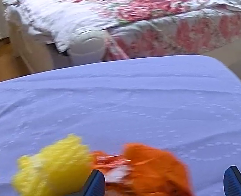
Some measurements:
From the viewpoint of this photo, the orange wrapper at column 157, row 180 is 13.7 cm away.
Along the camera's viewing axis, the purple cloth at column 97, row 107 is 27.0 cm out.
Comparing how far the spot at pixel column 209, row 170 and the spot at pixel column 230, row 46 are from the camera, the farther is the spot at pixel column 230, row 46.
The z-distance from the camera to the spot at pixel column 2, row 85 is 34.3 cm.
From where the picture was taken, the spot at pixel column 220, row 48 is about 92.9 cm away.
Between the spot at pixel column 30, row 187 and the spot at pixel column 68, row 98, the one closer to the camera is the spot at pixel column 30, row 187.
The distance between the lens and the spot at pixel column 200, row 191 is 16.4 cm.
